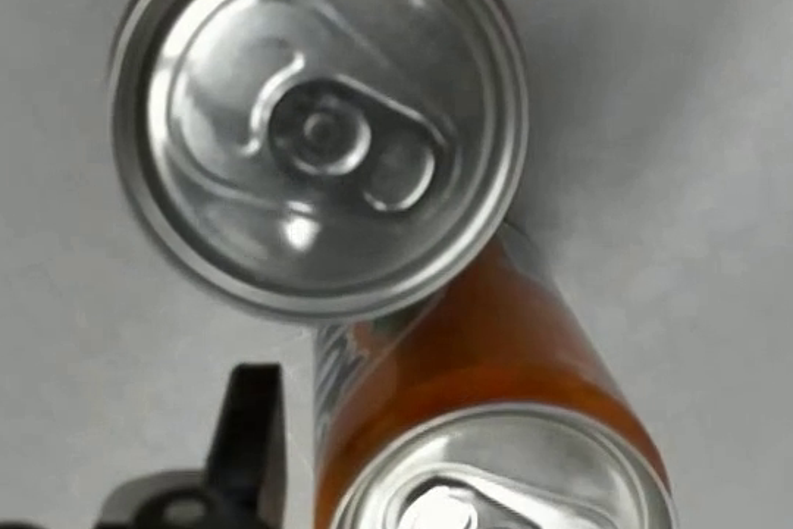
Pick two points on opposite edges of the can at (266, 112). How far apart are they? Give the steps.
Actual size ≈ 5.3 cm
Edge pixels: (113, 121), (525, 97)
Size in pixels = sqrt((525 - 113)^2 + (121 - 97)^2) = 413 px
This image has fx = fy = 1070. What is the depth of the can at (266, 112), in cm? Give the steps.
Depth = focal length * actual size / size in pixels = 1070 * 5.3 / 413 = 13.7 cm
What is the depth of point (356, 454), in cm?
16.1
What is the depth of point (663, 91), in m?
0.242
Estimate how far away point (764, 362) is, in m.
0.267
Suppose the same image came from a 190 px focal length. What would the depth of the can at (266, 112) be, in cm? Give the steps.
Depth = focal length * actual size / size in pixels = 190 * 5.3 / 413 = 2.4 cm
